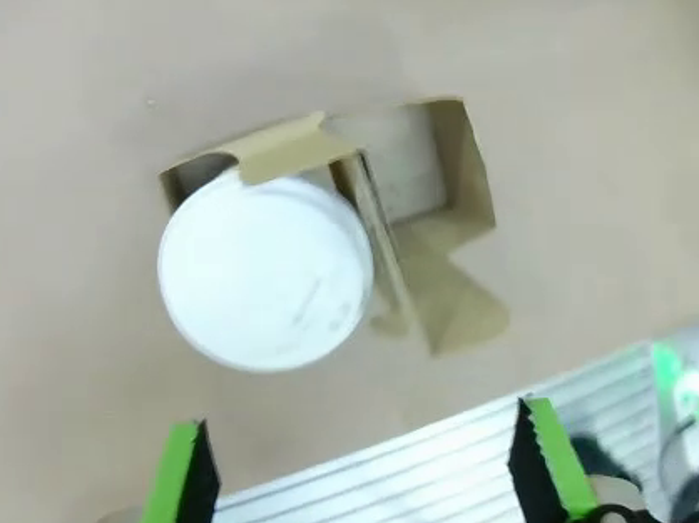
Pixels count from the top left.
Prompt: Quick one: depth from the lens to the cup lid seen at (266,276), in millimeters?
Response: around 239 mm

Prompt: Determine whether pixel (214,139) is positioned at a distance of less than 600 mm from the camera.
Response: yes

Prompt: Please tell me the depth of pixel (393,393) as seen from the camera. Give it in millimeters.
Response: around 471 mm

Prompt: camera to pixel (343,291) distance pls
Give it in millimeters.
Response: around 243 mm

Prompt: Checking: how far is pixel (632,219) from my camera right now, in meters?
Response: around 0.474 m

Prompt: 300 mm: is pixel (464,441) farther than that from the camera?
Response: yes

